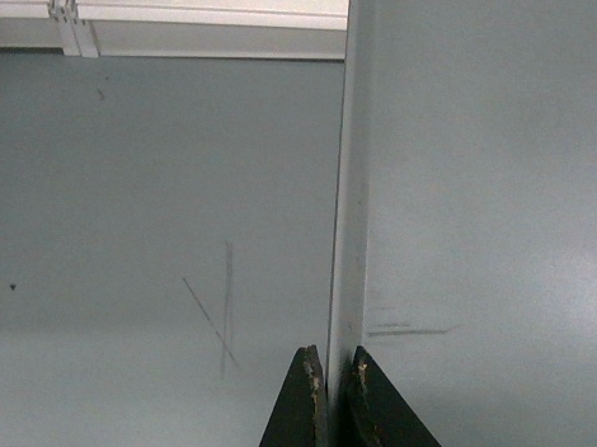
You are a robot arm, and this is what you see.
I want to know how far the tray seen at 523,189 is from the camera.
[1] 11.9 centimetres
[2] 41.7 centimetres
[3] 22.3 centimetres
[1]
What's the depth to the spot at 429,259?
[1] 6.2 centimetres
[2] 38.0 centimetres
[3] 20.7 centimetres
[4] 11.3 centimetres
[4]
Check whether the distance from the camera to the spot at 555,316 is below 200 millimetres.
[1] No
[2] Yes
[2]
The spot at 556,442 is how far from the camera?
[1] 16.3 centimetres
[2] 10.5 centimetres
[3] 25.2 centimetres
[2]
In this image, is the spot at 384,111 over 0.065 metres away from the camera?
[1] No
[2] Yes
[2]
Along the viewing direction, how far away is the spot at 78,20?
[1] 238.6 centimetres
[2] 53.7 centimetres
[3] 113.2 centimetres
[3]
